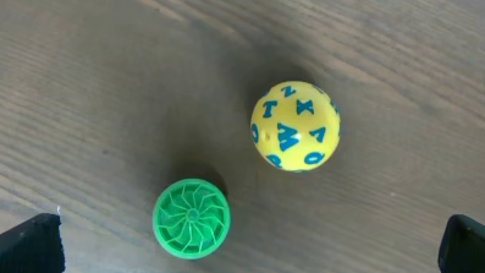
What is the distance between the camera and the green ribbed disc @ x=192, y=207?
Approximately 26 cm.
How much is the width of the yellow ball @ x=296, y=119?
Approximately 6 cm.
Does the green ribbed disc @ x=192, y=207 measure less than 3 cm from side to side?
No.
